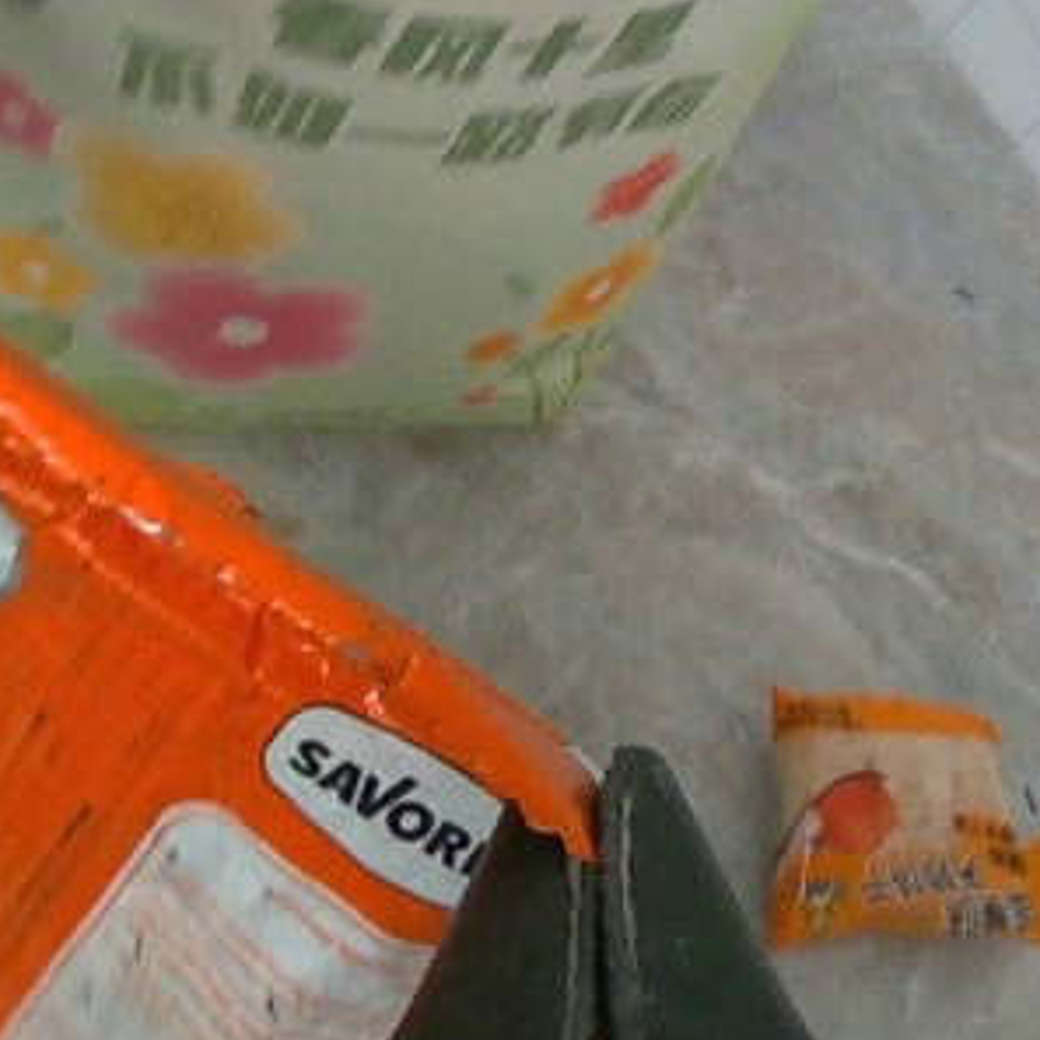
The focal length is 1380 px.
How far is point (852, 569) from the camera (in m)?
0.491
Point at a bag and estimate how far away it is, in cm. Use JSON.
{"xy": [362, 113], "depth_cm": 27.4}
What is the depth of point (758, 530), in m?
0.486
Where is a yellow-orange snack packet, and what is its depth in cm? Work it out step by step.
Position in the image: (898, 845)
Opposite edges: (926, 705), (926, 936)
Size in pixels = 936 − 705 = 231 px
Physical size ≈ 7.0 cm
Depth = focal length × physical size / size in pixels = 1380 × 7.0 / 231 = 41.8 cm
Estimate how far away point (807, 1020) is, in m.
0.389
